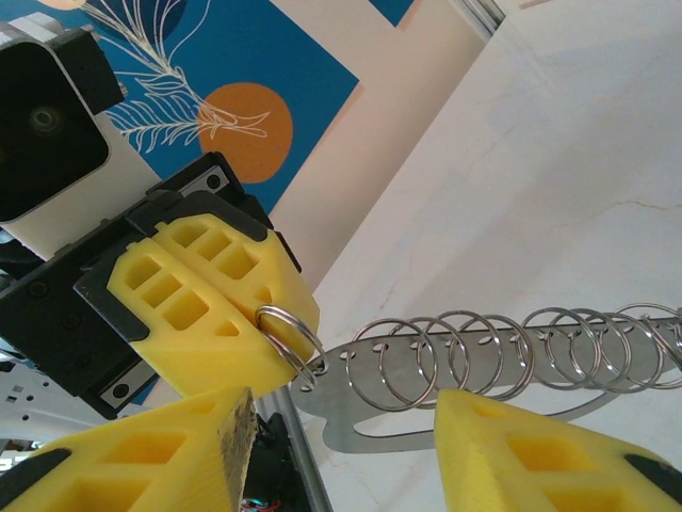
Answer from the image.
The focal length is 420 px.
Q: please estimate depth for the point at 484,411
(1) 0.032 metres
(2) 0.050 metres
(3) 0.079 metres
(4) 0.125 metres
A: 3
Q: I want to know how far the point at 159,96 is from the point at 192,388.
(1) 1.201 metres
(2) 0.639 metres
A: 2
Q: Report the point-to-point distance between the point at 600,156 and the point at 369,484.
(1) 0.091 metres
(2) 0.398 metres
(3) 0.190 metres
A: 2
Q: is the point at 343,392 behind the point at 369,484 depth-wise
(1) No
(2) Yes
A: 1
Q: Quick one: the point at 192,388 or the point at 249,83, which is farther out from the camera?
(1) the point at 249,83
(2) the point at 192,388
A: 1
Q: By how much does the camera's distance to the point at 159,96 exceed its distance to the point at 600,156?
(1) 0.234 metres
(2) 0.447 metres
A: 1
Q: Please give distance of the point at 484,411 from the point at 249,83.
(1) 2.040 metres
(2) 0.689 metres
(3) 1.186 metres
(4) 0.400 metres
A: 2
